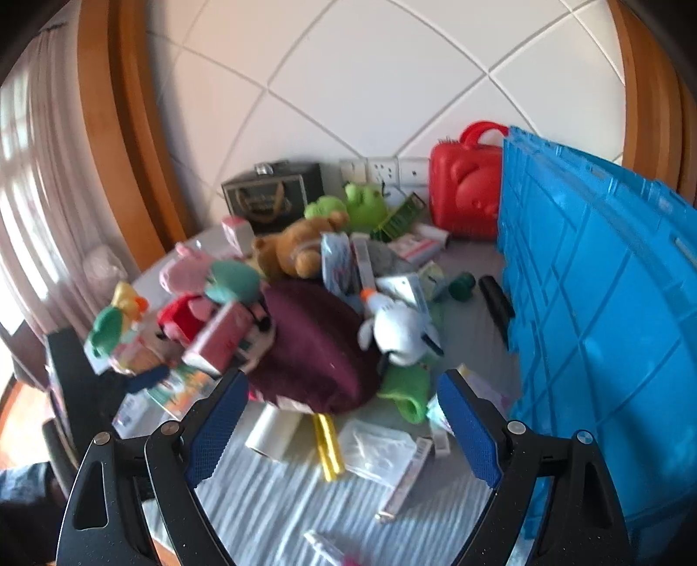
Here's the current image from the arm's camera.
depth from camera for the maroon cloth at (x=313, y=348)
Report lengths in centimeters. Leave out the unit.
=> 32.1
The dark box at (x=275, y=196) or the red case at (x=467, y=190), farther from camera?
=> dark box
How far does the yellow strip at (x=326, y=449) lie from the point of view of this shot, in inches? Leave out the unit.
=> 11.2
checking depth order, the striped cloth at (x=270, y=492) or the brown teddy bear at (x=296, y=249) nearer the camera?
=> striped cloth
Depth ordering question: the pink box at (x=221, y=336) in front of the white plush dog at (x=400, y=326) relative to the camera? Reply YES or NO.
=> NO.
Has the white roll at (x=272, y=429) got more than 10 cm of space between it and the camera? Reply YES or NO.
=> YES.
